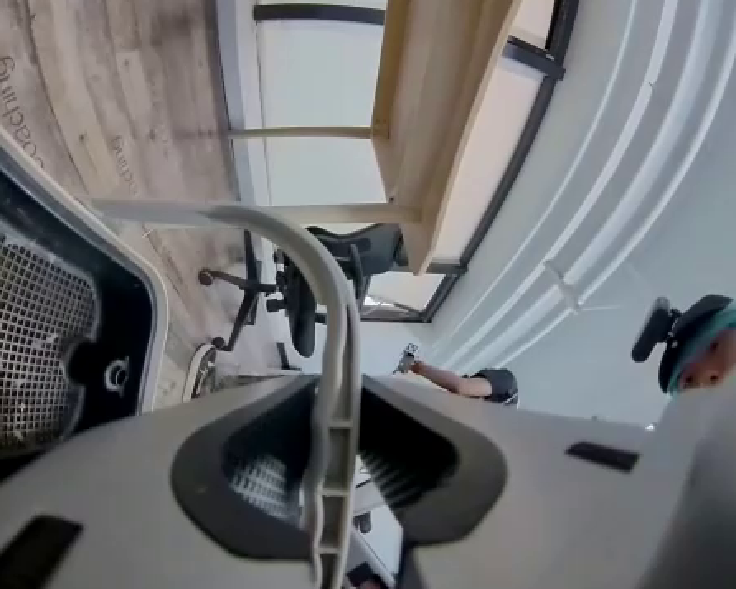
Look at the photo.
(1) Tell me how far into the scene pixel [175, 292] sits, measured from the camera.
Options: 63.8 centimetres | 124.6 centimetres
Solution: 63.8 centimetres
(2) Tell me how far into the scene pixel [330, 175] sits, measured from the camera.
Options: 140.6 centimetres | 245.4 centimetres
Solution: 140.6 centimetres
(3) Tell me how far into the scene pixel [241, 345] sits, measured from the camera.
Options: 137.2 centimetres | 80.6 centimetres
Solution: 137.2 centimetres
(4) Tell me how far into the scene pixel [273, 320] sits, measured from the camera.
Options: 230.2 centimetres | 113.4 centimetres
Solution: 230.2 centimetres
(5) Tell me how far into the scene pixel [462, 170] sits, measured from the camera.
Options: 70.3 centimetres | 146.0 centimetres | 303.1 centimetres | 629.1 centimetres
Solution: 146.0 centimetres
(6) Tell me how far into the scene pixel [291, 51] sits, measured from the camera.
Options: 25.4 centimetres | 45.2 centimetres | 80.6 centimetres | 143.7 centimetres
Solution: 80.6 centimetres
